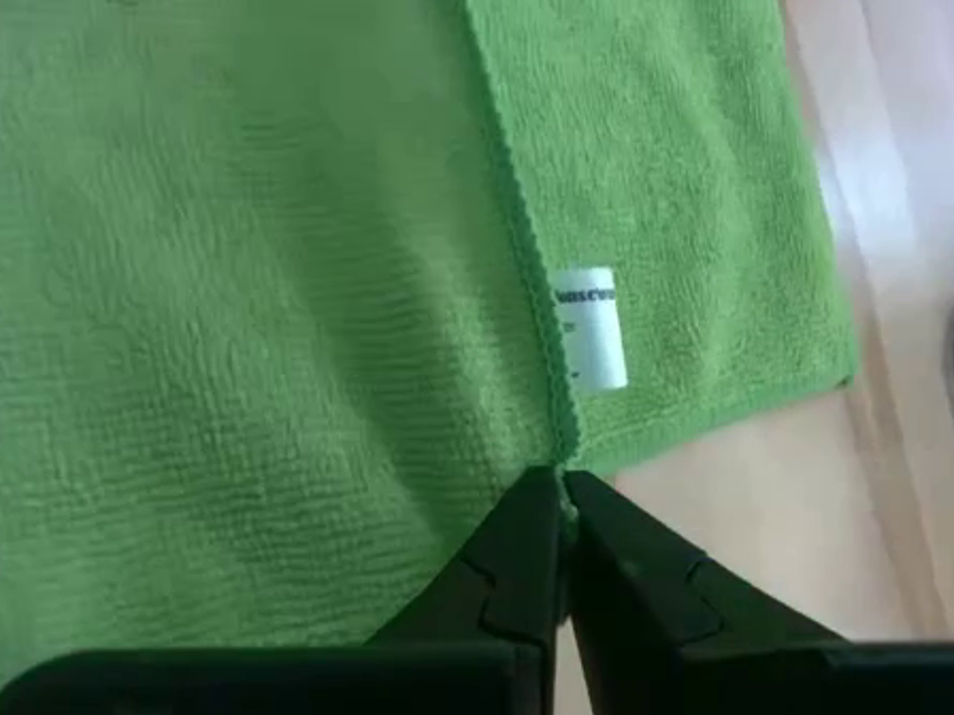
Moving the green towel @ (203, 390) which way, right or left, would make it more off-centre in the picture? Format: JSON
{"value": "left"}
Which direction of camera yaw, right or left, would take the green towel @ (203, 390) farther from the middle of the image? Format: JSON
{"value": "right"}
